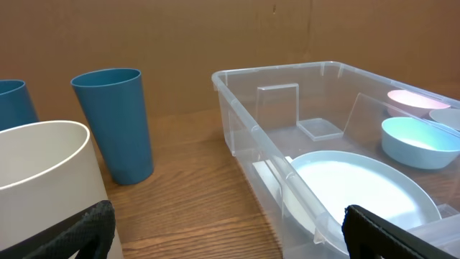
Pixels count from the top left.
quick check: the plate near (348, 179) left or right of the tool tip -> right
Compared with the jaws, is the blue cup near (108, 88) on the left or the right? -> left
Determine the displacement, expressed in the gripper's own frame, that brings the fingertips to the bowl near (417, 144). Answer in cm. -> right: 28.0 centimeters, then down: 9.9 centimeters, then forward: 23.2 centimeters
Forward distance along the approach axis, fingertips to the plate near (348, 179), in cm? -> 20.4 centimeters
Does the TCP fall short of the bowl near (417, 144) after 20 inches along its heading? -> no
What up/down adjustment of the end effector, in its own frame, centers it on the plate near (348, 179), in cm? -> down: 14.3 centimeters
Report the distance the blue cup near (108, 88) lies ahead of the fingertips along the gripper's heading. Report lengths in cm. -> 21.2 centimeters
